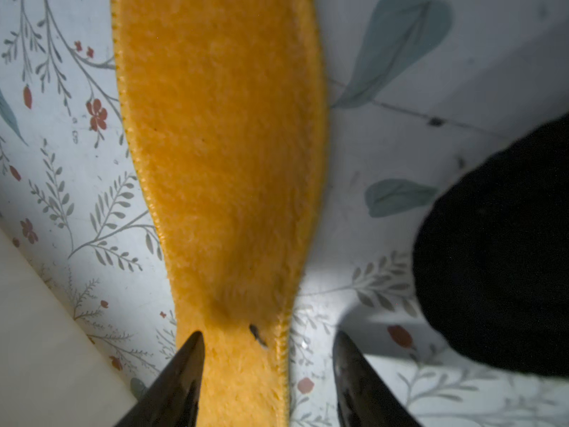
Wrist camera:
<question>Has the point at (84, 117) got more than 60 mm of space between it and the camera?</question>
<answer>yes</answer>
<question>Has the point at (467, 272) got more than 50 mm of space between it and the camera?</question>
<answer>yes</answer>
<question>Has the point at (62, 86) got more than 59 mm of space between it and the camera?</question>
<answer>yes</answer>
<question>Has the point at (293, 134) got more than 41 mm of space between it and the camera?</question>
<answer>yes</answer>
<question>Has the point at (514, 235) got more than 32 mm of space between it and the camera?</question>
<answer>yes</answer>
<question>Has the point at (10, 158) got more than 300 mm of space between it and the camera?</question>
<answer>no</answer>
